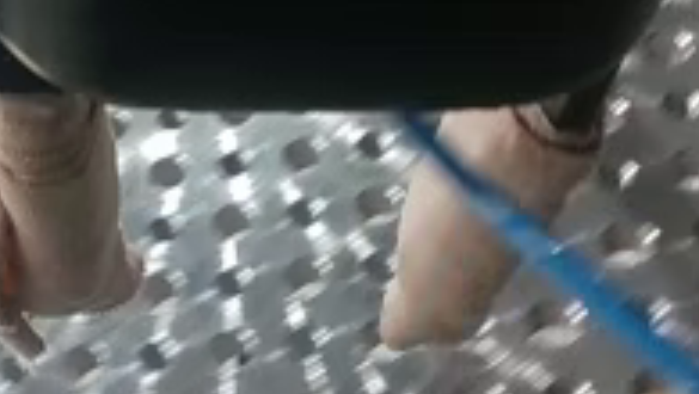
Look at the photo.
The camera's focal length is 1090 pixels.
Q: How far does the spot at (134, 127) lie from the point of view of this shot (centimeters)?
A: 23.2cm
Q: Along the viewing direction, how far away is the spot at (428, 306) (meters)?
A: 0.164m
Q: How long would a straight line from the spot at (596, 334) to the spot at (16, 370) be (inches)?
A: 4.1in
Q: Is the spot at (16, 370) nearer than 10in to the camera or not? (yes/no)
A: yes
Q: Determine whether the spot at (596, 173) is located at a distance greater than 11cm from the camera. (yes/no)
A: yes
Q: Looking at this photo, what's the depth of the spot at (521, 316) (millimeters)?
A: 194mm
